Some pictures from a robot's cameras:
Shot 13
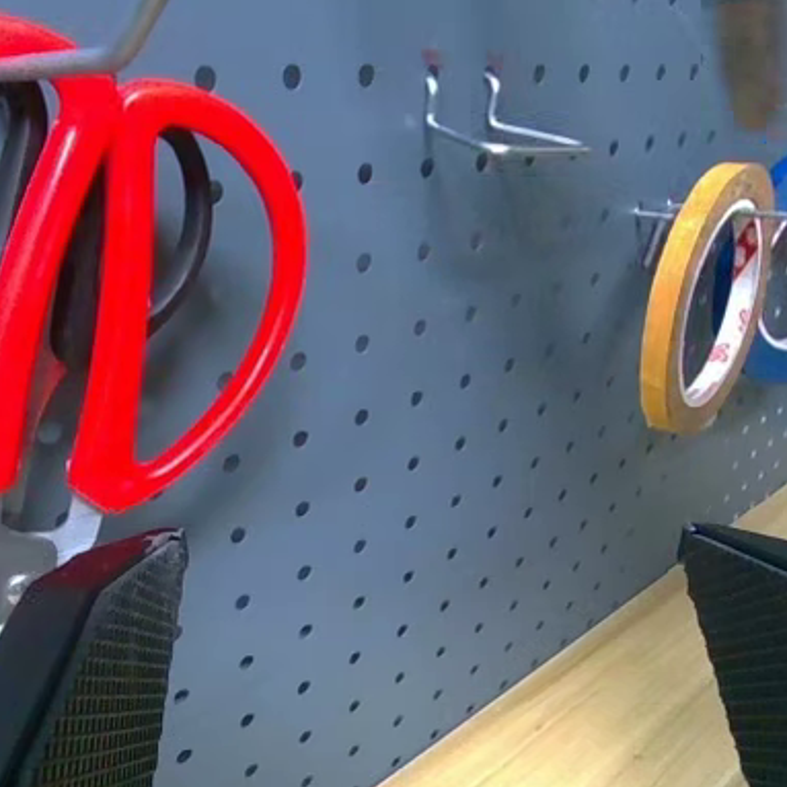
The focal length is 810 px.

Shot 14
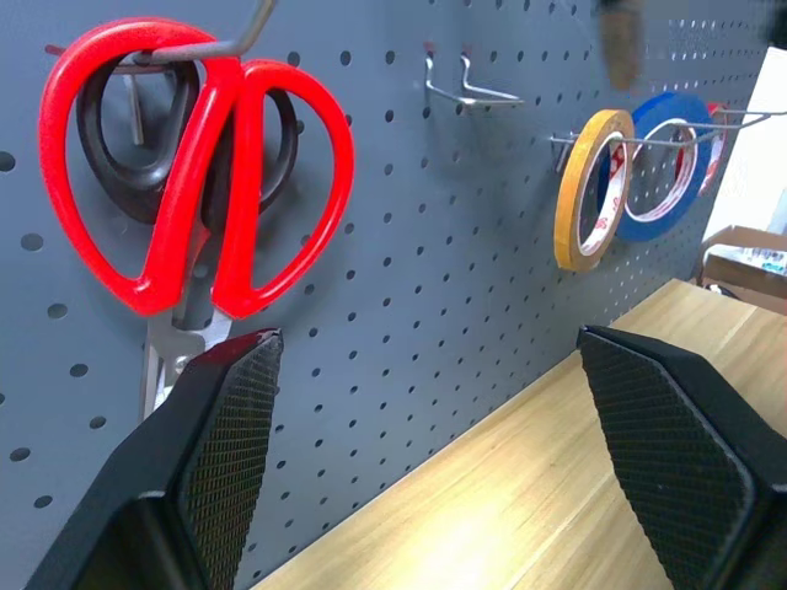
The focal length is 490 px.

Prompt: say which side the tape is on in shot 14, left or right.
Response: right

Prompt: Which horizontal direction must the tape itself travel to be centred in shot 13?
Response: left

